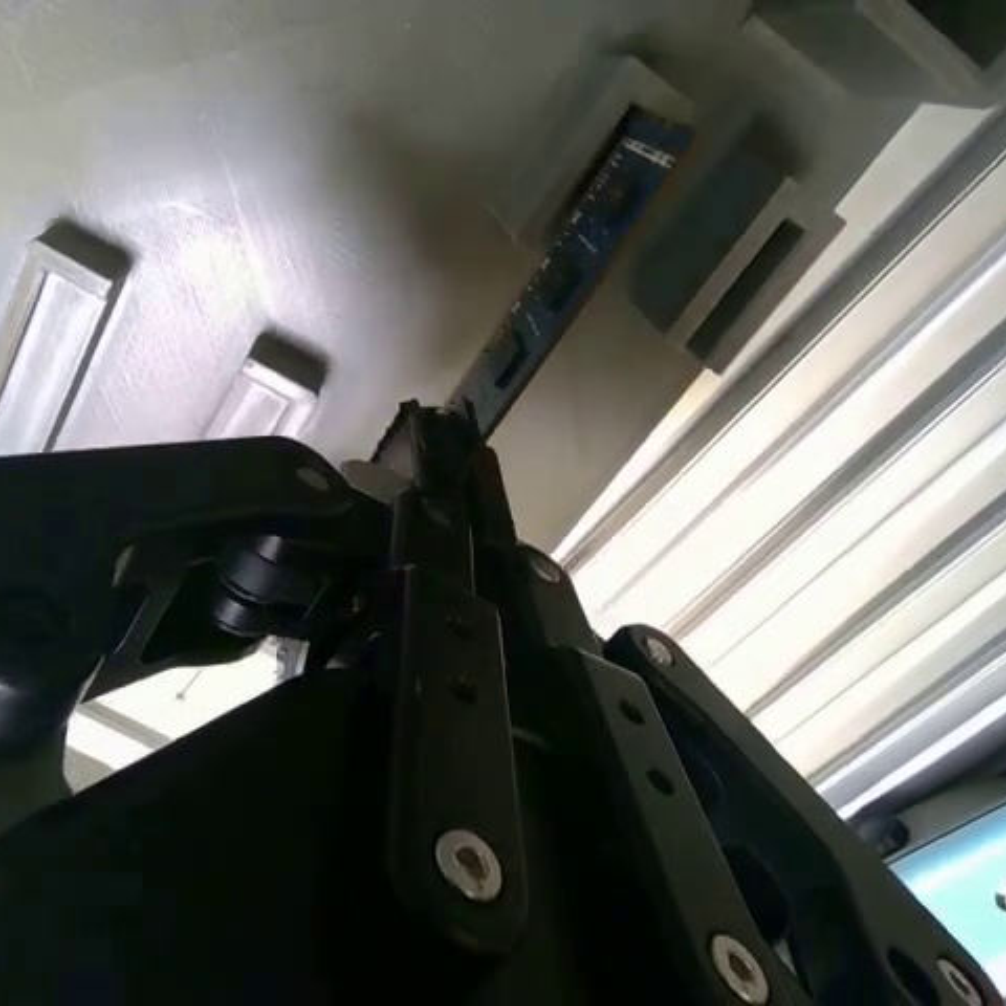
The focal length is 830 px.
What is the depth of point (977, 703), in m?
0.247
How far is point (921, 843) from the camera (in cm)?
24.2
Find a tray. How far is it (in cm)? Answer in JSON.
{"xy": [263, 191], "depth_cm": 16.7}
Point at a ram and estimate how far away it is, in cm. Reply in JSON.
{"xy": [569, 273], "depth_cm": 14.0}
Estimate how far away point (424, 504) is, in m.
0.127
